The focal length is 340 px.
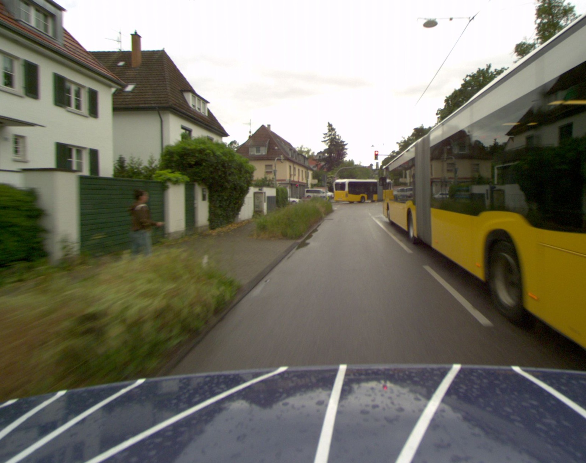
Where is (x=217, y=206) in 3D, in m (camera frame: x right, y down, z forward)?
(-2.93, -1.08, 14.24)

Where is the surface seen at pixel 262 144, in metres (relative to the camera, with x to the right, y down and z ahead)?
(-4.72, -14.71, 57.02)

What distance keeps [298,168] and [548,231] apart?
2463 inches

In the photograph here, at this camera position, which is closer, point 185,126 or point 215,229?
point 215,229

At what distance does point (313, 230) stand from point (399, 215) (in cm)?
465

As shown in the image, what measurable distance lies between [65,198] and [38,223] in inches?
26.5

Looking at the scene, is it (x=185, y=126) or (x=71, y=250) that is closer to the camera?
(x=71, y=250)

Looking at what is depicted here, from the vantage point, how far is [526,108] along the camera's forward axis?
9.21ft

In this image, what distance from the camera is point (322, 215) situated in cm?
2067

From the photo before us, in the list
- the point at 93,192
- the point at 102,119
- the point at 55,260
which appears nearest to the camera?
the point at 55,260

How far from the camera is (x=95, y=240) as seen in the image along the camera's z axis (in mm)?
8318

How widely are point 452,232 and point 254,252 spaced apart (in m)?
5.78

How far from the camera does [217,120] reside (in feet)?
104

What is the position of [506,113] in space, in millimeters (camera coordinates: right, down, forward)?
(2268, -1234, 3161)

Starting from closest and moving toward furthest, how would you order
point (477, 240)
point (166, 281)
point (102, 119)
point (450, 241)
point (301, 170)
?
point (477, 240) → point (166, 281) → point (450, 241) → point (102, 119) → point (301, 170)

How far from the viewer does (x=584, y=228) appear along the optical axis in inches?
117

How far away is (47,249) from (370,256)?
6.58m

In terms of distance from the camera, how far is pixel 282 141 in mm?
61125

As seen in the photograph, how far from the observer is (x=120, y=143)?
23.5 m

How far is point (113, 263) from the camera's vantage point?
879 centimetres

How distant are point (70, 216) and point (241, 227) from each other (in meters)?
8.91

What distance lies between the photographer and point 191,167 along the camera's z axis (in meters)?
12.5

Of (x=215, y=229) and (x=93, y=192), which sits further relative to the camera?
(x=215, y=229)
